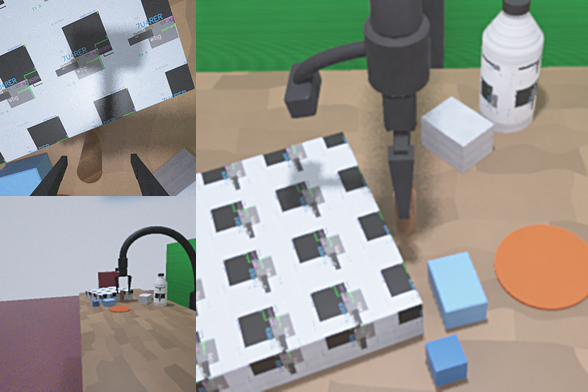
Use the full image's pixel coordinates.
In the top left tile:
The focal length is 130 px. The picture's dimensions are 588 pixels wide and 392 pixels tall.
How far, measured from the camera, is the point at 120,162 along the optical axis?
0.624 ft

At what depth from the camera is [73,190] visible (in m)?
0.199

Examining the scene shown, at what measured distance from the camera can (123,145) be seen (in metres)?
0.186

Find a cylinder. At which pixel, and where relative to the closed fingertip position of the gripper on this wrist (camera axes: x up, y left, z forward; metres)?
(91, 158), offset (0.008, 0.007, -0.016)

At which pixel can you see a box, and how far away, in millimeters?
(64, 70), 117 millimeters

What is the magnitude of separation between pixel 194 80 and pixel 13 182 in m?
0.258

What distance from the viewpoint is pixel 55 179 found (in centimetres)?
10.2

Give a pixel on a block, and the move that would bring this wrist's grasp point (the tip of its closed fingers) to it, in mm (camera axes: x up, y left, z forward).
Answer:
(21, 176), offset (-32, 92, 26)

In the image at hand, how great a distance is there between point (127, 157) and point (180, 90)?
0.121 metres

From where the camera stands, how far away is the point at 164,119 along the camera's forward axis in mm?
179

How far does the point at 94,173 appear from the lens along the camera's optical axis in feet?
0.384

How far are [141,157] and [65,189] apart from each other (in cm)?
12.2

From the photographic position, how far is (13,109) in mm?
124

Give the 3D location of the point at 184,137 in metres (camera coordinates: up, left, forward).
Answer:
(-0.055, -0.120, 0.183)

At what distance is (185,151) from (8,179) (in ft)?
0.743

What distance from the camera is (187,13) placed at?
6.22 inches

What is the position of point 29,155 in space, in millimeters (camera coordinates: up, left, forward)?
(-83, 98, 192)
